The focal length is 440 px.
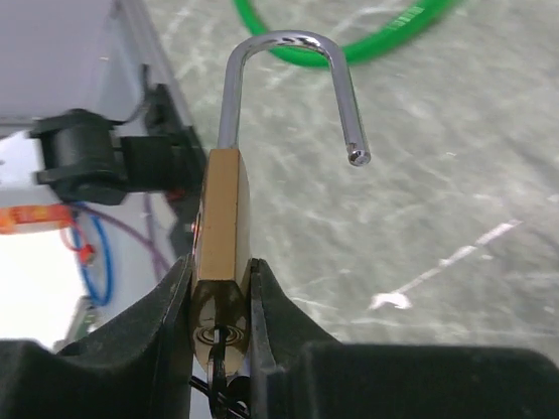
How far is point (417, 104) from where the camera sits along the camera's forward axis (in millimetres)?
267

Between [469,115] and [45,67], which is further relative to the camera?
[45,67]

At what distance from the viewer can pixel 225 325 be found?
103 mm

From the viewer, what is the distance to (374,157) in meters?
0.295

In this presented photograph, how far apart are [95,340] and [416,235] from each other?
0.231 meters

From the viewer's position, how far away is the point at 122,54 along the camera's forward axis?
0.620 meters

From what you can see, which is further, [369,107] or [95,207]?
[95,207]

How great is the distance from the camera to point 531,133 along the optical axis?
0.727ft

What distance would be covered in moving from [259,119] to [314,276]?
0.475 ft

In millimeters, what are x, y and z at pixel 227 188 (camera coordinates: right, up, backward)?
(-14, 5, -115)

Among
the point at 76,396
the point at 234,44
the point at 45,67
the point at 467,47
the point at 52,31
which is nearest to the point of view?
the point at 76,396

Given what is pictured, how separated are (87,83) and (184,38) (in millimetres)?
323

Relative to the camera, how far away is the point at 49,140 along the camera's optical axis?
0.395 meters

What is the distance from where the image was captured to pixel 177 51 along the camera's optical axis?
492 mm

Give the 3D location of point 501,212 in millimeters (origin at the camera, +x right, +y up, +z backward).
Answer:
(114, -1, -236)

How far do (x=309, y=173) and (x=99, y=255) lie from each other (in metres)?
0.568

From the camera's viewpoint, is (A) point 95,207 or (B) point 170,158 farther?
(A) point 95,207

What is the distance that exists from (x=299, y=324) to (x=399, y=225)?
0.687 feet

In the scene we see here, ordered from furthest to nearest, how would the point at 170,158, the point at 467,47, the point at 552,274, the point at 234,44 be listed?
the point at 170,158 > the point at 234,44 > the point at 467,47 > the point at 552,274

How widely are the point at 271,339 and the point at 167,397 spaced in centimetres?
2.0

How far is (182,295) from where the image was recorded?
10.4cm

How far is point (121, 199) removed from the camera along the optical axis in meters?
0.451

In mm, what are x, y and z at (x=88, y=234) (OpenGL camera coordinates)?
(-368, -47, -810)
